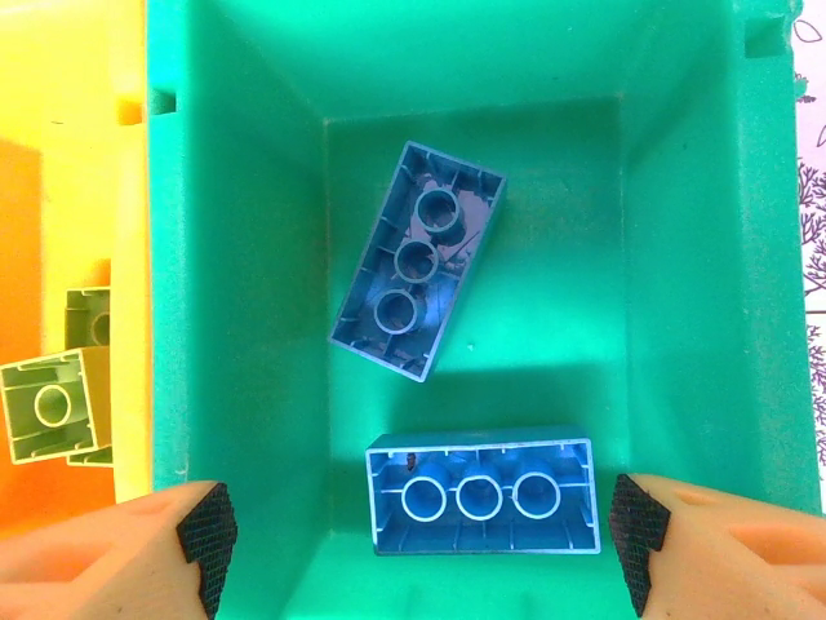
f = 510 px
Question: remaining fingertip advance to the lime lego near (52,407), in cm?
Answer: 6 centimetres

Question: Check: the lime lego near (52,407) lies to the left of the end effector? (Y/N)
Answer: Y

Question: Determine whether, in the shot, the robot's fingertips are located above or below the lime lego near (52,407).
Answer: below

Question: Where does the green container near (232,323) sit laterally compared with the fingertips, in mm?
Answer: 42 millimetres left

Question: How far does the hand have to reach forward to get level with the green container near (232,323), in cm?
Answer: 3 centimetres

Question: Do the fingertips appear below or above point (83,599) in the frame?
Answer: above

